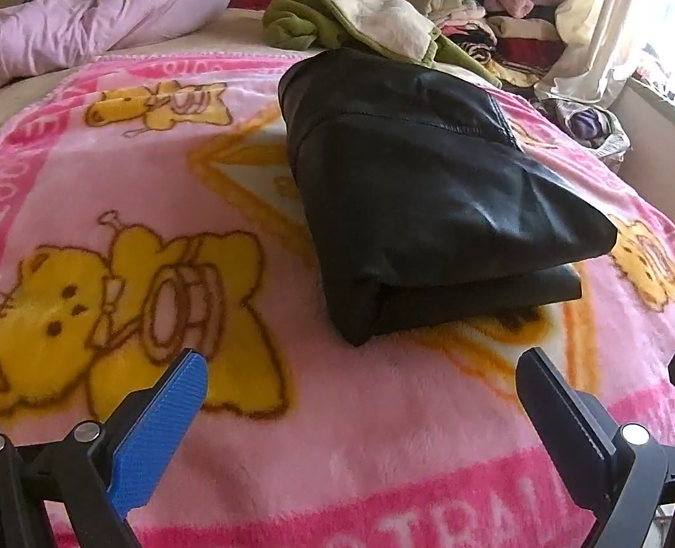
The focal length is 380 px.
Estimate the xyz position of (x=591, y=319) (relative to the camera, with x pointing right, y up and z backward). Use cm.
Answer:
(22.4, -4.4, -28.3)

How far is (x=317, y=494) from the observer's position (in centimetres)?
16.5

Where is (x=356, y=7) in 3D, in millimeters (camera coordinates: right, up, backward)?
(44, 745, -876)

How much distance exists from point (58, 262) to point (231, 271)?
13.7cm

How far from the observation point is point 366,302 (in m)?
0.21

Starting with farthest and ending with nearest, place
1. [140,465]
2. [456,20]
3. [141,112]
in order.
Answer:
[456,20], [141,112], [140,465]

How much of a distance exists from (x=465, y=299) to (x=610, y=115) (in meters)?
1.82

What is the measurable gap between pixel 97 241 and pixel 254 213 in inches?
5.21

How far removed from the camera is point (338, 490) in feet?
0.55

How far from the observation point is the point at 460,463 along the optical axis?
18.7 centimetres

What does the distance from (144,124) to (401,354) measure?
0.40 metres

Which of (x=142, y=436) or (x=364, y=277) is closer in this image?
(x=142, y=436)

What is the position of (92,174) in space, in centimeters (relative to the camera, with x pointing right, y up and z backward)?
(-23.7, 9.1, -30.3)

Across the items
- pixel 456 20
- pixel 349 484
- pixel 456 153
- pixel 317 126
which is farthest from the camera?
pixel 456 20

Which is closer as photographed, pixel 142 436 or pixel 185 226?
pixel 142 436

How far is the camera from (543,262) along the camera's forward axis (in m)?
0.21

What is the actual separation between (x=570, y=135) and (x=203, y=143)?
5.205ft

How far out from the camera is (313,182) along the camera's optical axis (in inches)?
9.85

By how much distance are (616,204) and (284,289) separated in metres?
0.54

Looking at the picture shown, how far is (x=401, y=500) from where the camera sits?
170 mm

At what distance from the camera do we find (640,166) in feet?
4.47

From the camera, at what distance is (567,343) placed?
259 mm

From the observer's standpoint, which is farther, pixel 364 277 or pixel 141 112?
pixel 141 112
